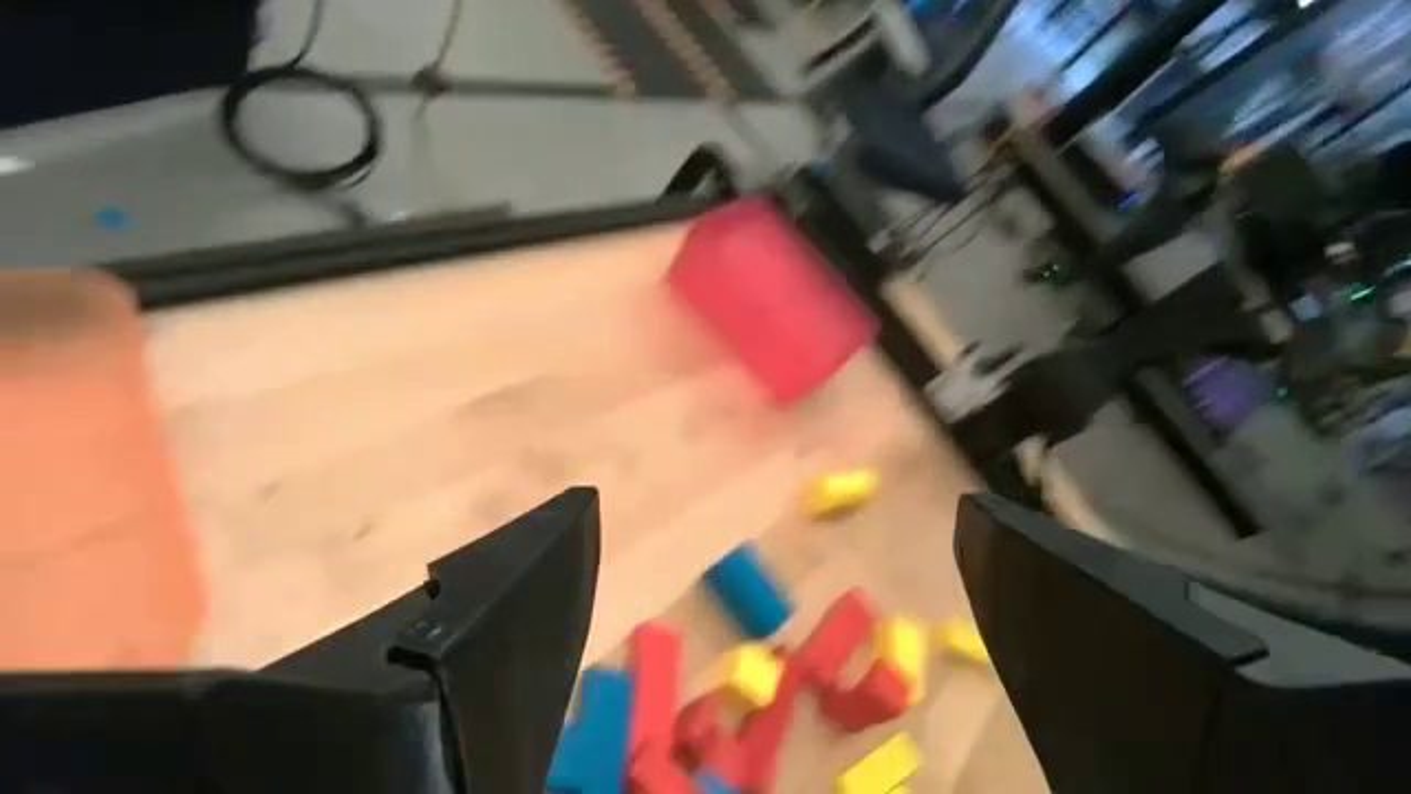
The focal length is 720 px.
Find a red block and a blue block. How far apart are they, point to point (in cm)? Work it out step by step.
Red block: pixel (722, 267), depth ~ 62.7 cm
Blue block: pixel (737, 576), depth ~ 49.2 cm
Gap in the image plane ~ 23.8 cm
Depth gap = 62.7 - 49.2 = 13.5 cm
Distance = sqrt(gap in the image plane**2 + depth gap**2) = sqrt(23.8**2 + 13.5**2) = 27.4 cm
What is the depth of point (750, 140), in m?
2.812
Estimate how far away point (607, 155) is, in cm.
222.9
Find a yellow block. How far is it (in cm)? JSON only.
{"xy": [898, 759], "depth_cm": 50.0}
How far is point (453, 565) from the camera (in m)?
0.078
